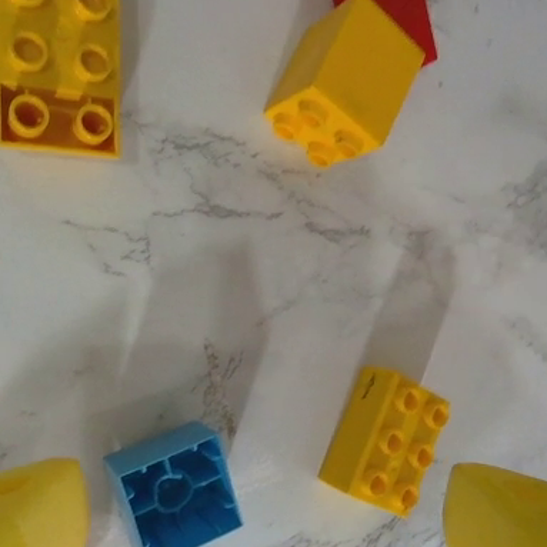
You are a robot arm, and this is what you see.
### The small yellow brick near <384, 439> vs. the upside-down blue brick near <173, 493>: which is farther from the gripper fingertips?
A: the upside-down blue brick B: the small yellow brick
B

### Toward which side of the frame must the long yellow-orange brick near <56, 62> be moved to get to the upside-down blue brick near <173, 493>? Choose left or right.
A: right B: left
A

### Within the camera frame, is the long yellow-orange brick near <56, 62> situated up or down from the small yellow brick near <384, 439>?
A: down B: up
B

